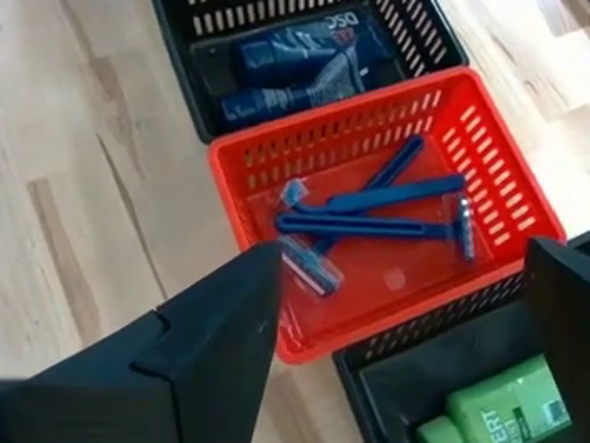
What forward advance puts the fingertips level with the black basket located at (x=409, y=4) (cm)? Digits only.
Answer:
26.1
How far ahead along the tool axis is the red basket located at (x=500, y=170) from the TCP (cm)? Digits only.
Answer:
18.6
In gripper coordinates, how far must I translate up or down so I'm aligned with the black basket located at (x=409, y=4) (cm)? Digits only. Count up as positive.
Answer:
+4.0
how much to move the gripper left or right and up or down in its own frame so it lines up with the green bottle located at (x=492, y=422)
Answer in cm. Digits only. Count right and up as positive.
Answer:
+5.0, -14.6
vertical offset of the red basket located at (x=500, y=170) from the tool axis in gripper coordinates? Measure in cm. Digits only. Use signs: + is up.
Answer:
-4.4
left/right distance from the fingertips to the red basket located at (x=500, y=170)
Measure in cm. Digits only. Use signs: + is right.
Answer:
+6.3
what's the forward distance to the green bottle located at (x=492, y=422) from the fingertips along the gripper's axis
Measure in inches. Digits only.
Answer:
4.3
